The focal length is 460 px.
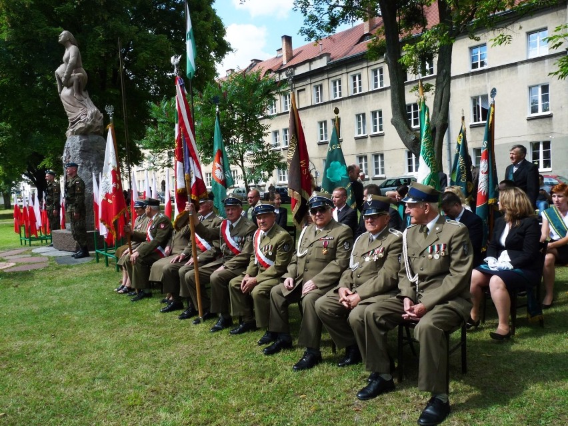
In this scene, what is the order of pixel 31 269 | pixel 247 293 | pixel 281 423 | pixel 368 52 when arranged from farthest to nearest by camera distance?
pixel 368 52 → pixel 31 269 → pixel 247 293 → pixel 281 423

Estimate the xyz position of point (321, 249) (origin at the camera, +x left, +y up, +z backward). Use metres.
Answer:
(-0.39, -0.39, -4.95)

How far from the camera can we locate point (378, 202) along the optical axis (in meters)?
4.45

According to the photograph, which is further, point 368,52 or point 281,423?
point 368,52

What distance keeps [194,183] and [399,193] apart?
285 centimetres

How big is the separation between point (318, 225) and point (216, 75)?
64.0ft

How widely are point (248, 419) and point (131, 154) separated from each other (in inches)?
849

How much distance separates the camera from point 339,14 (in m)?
13.5

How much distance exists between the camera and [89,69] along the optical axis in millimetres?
18531

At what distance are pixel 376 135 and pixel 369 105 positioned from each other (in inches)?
91.1

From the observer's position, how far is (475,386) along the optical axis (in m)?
3.83

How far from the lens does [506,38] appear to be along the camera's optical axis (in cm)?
991

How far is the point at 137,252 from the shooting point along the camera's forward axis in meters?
7.23

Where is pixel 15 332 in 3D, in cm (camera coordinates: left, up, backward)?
(339, -151, -586)

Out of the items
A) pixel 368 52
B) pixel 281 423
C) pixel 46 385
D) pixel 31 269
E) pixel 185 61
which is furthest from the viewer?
pixel 185 61

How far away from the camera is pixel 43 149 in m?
20.0

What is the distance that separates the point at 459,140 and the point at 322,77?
30.7m

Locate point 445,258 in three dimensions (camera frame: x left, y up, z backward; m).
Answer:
(-1.35, -0.38, -3.86)

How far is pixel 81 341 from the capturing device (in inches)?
216

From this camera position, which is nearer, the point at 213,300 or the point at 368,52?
the point at 213,300

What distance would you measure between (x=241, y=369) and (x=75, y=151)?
372 inches

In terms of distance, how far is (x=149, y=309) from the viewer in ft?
22.0

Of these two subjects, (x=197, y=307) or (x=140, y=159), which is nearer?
(x=197, y=307)
